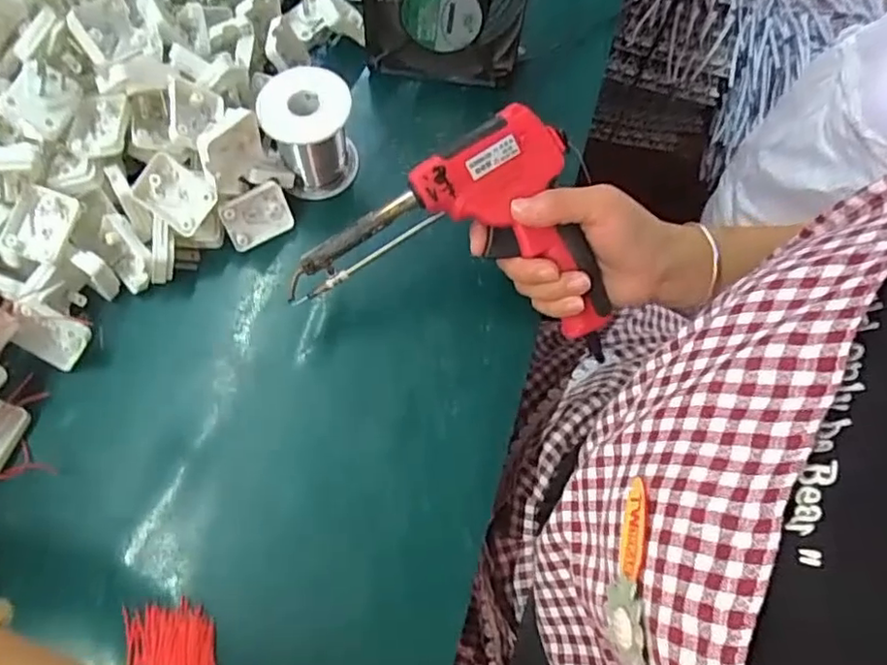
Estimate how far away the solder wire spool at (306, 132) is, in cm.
45.4
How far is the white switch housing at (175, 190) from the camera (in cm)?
42.3
